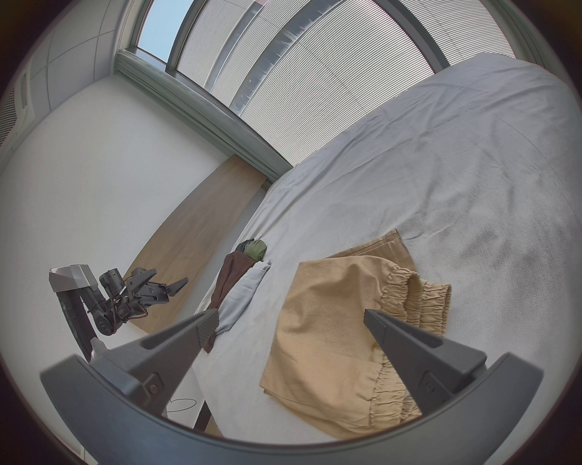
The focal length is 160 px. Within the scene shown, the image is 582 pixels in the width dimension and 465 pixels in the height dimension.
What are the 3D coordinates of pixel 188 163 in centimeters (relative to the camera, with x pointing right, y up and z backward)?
(-84.4, 57.6, -109.3)

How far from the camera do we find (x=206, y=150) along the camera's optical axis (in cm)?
123.3

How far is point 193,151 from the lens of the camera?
1147 mm

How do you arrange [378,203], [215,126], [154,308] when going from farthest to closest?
[215,126] > [154,308] > [378,203]

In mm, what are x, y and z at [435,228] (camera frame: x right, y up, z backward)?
(200, 5, -169)

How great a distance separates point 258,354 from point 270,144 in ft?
4.770

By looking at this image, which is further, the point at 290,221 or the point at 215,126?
the point at 215,126

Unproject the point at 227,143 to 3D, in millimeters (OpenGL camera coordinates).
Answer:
(-559, 787, -1225)

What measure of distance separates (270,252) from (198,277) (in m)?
0.636

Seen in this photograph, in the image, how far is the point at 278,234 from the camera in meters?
0.599

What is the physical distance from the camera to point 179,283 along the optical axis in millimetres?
323

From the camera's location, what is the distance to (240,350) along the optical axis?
0.323m

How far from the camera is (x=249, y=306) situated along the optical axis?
43.2cm

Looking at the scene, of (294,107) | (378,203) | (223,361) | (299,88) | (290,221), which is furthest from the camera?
(294,107)

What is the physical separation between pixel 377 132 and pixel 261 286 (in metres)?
0.690

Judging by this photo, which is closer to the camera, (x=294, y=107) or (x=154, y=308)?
(x=154, y=308)

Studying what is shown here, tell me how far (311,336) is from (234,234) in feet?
3.383

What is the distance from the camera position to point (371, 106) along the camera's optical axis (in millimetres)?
800

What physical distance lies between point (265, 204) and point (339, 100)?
89.5 centimetres

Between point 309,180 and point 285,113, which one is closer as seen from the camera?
point 309,180

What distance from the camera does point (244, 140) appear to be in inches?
46.01

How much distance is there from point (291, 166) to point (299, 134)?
0.284 meters

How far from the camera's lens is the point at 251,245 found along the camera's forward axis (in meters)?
0.602
